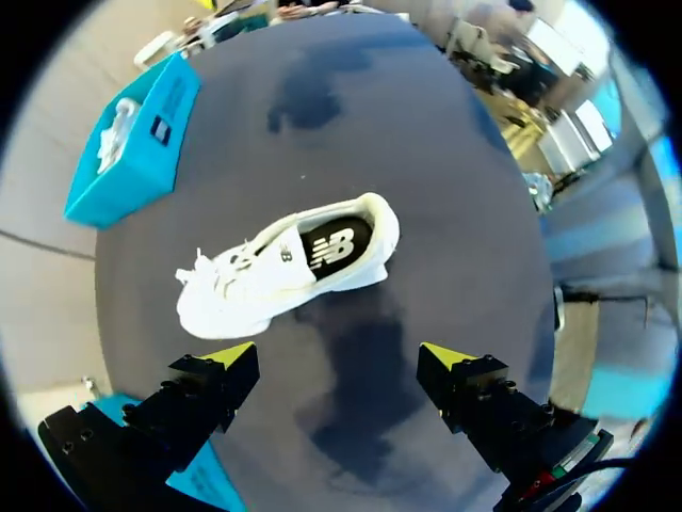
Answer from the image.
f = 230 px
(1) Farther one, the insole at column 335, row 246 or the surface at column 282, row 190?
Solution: surface at column 282, row 190
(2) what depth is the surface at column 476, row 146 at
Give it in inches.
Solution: 12.1
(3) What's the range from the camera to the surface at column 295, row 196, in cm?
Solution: 30.3
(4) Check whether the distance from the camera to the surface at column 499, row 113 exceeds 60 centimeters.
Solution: yes
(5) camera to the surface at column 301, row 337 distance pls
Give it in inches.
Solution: 10.8
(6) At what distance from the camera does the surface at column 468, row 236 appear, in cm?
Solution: 28.5
